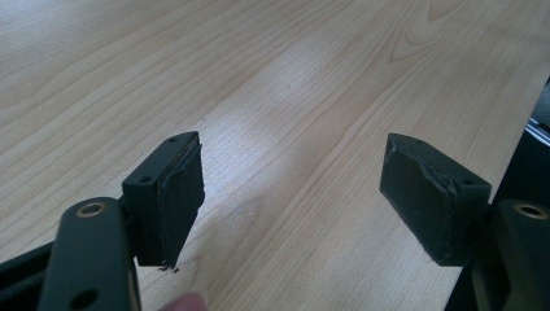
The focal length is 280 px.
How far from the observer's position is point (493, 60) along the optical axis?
8.73 inches

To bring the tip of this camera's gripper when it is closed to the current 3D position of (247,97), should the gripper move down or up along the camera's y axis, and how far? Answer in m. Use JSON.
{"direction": "up", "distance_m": 0.030}

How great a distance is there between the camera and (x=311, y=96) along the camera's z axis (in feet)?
0.577

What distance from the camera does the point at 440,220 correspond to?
0.076 meters

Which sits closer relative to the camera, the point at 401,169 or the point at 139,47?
the point at 401,169

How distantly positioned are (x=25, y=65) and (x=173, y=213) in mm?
144

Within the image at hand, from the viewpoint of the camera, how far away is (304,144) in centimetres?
16.0

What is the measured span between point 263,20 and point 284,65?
1.70 inches

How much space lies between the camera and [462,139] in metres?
0.181

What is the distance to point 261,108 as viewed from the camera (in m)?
0.166

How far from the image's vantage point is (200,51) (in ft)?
0.581

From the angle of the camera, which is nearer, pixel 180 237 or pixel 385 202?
pixel 180 237

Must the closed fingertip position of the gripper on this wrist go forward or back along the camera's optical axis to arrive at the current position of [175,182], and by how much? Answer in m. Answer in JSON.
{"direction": "back", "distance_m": 0.025}

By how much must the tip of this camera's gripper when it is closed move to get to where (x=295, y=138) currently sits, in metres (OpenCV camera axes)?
(0.007, -0.005, 0.053)

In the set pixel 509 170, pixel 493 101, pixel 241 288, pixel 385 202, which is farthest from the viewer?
pixel 493 101

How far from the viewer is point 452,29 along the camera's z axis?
0.231m

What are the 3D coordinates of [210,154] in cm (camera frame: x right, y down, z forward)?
(-3.4, 0.0, 14.8)

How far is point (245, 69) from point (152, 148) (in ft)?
0.245

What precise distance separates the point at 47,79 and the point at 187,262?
125 mm

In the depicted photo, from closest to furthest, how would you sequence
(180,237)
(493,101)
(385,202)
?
1. (180,237)
2. (385,202)
3. (493,101)

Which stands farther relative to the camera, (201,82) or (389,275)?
(201,82)

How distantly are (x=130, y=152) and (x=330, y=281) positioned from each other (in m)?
0.116

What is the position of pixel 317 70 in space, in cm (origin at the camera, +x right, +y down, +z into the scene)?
(2.8, -5.6, 18.6)

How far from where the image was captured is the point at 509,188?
0.171m

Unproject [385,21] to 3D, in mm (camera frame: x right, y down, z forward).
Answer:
(87, -106, 221)

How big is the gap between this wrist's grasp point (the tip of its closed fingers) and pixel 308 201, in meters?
0.049

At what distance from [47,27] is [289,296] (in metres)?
0.202
